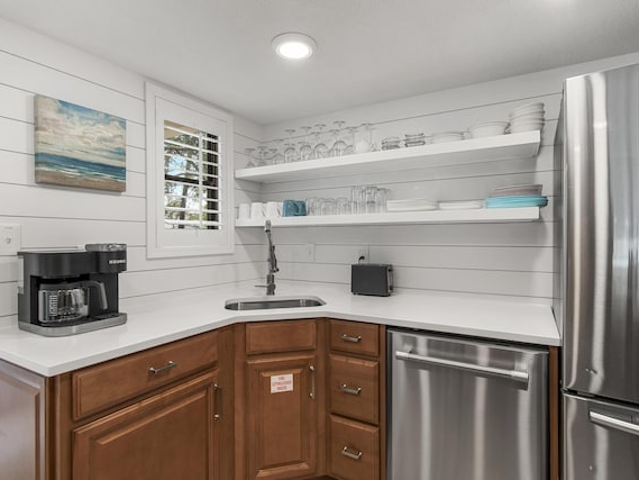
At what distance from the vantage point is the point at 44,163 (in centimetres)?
161

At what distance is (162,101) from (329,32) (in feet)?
3.55

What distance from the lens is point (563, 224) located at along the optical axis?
133cm

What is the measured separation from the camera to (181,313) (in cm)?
185

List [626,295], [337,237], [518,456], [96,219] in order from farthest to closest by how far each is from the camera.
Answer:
[337,237]
[96,219]
[518,456]
[626,295]

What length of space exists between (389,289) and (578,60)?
1528 millimetres

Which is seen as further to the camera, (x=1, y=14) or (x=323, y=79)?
(x=323, y=79)

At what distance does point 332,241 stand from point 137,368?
5.05 ft

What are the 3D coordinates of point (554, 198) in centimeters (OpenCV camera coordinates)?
(121, -21, 190)

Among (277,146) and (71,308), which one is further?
(277,146)

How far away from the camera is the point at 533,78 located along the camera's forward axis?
198 centimetres

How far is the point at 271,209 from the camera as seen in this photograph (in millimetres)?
2522

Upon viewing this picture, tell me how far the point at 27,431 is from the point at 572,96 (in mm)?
2140

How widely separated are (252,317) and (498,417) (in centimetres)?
114

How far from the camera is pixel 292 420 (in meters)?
1.86

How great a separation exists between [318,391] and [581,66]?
2115mm

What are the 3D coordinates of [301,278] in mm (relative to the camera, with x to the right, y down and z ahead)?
(-132, 282, 2762)

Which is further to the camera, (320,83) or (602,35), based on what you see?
(320,83)

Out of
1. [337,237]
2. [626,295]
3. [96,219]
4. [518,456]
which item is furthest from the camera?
[337,237]

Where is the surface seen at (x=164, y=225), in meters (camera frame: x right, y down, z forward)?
(-0.89, -0.08, 2.16)

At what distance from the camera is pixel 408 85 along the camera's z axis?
7.11 ft

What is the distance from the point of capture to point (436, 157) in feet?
6.55

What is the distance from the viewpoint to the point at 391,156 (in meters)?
2.04
